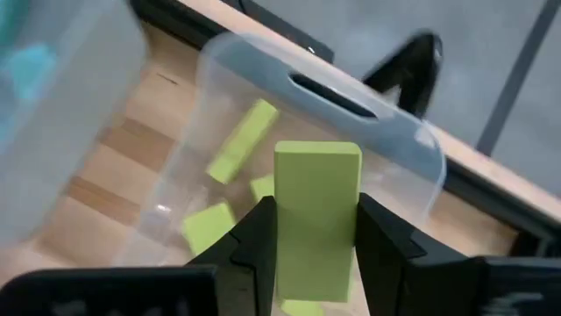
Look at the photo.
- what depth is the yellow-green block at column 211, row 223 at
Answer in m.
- Roughly 0.18 m from the viewpoint.
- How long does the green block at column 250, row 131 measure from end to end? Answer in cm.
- About 6 cm.
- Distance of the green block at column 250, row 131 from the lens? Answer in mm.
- Roughly 190 mm from the viewpoint.
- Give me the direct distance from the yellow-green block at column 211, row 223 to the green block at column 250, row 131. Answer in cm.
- Just about 7 cm.
